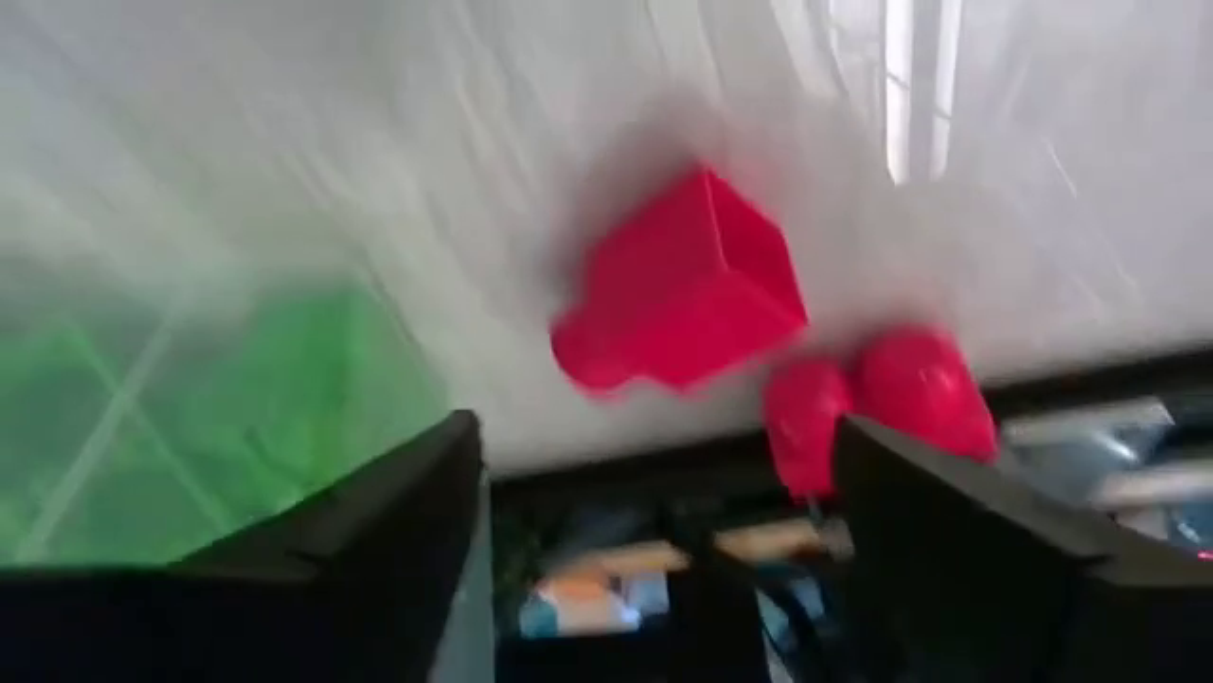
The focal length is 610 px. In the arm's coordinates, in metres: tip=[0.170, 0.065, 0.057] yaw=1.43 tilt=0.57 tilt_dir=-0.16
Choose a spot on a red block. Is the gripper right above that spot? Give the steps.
Red block: pixel (692, 304)
Spot straight below the gripper: (655, 273)
Error right in the image ≈ 0.008 m
Error up in the image ≈ 0.001 m
Image right, in the arm's axes = (cos(yaw), sin(yaw)) = (cos(1.43), sin(1.43)) = (0.140, 0.990)
Image up, in the arm's axes = (-sin(yaw), cos(yaw)) = (-0.990, 0.140)
Move = error right × image right + error up × image up = 0.008 × (0.140, 0.990) + 0.001 × (-0.990, 0.140) = (0.000, 0.008) m
Goal = tip + move = (0.170, 0.065) + (0.000, 0.008) = (0.170, 0.073) m
Distance to move = √(0.000² + 0.008²) = 0.008 m
Lined up (within 0.02 m)? 0.008 < 0.02, so yes
